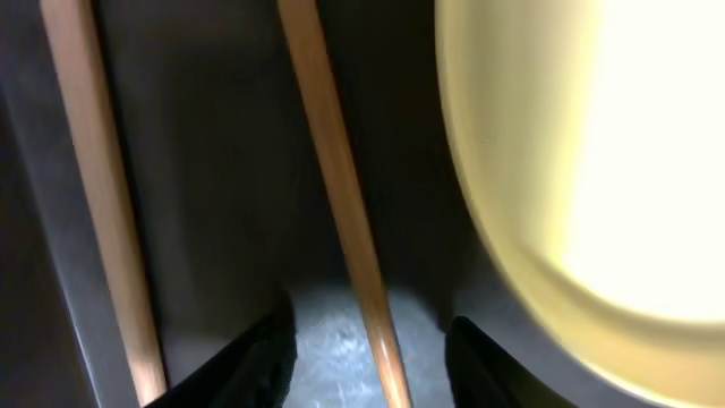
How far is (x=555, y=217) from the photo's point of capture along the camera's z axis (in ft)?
0.294

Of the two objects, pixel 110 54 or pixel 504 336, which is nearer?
pixel 110 54

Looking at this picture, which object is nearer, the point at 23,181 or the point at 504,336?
the point at 23,181

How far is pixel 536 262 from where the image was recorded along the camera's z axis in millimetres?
88

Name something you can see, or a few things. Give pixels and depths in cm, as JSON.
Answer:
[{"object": "round yellow plate", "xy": [589, 159], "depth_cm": 8.7}]

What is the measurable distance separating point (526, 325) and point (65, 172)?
11.8cm

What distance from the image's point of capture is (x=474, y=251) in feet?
0.305

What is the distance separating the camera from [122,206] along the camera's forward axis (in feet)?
0.268

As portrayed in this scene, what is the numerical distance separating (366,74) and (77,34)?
5.8cm

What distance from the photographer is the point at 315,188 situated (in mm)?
85

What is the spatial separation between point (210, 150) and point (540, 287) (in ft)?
0.265

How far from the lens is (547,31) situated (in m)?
0.077

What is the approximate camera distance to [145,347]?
91 mm

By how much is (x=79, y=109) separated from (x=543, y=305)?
107 mm

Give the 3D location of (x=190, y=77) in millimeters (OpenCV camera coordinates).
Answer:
(-36, -26, 76)

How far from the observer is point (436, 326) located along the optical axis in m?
0.098

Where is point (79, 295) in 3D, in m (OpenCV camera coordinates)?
(-0.068, 0.022, 0.086)
